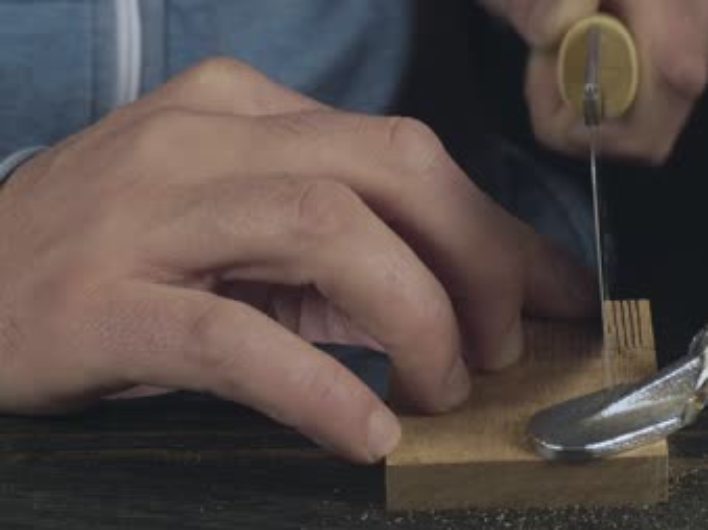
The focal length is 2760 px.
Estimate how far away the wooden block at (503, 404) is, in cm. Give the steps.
Edges: (385, 459), (667, 457)
True size ≈ 6.1 cm
Size in the image = sqrt((667 - 385)^2 + (459 - 457)^2) = 282 px
Distance = focal length * true size / size in the image = 2760 * 6.1 / 282 = 59.7 cm
